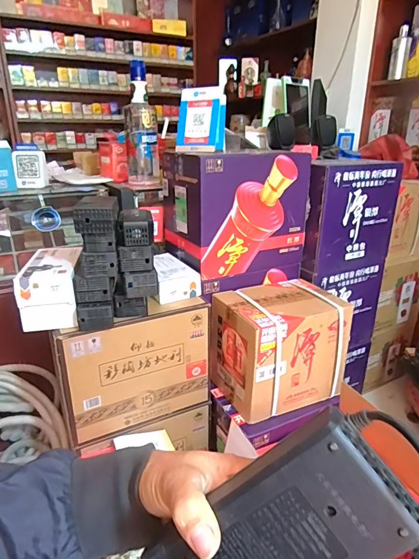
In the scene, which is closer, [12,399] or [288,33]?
[12,399]

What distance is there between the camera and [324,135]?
127.5 cm

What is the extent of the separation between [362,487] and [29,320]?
77.6 cm

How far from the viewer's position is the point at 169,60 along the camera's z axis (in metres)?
2.390

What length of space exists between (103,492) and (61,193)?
102.5 centimetres

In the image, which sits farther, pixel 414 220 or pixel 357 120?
pixel 357 120

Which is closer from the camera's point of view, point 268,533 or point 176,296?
point 268,533

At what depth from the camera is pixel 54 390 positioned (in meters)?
1.241

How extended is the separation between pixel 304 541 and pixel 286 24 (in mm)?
2727

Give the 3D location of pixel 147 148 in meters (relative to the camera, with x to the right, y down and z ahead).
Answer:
(-0.194, -0.406, 1.163)

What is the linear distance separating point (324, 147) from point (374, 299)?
56.6 cm

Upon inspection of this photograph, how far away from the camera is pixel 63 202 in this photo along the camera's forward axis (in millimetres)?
1392

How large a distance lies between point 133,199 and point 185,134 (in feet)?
0.829

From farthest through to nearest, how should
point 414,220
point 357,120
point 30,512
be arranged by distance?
point 357,120 → point 414,220 → point 30,512

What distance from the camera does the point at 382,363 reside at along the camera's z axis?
1.566 metres

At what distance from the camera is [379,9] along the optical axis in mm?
1587

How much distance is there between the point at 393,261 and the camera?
140.0 centimetres

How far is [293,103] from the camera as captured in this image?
2.022 meters

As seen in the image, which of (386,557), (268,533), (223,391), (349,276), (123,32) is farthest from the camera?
(123,32)

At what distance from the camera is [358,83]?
5.477 feet

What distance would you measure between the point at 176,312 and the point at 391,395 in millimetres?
1134

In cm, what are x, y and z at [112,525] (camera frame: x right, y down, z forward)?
(-8.0, 20.3, 30.8)

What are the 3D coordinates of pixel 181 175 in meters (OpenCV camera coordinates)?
(-0.077, -0.284, 1.026)
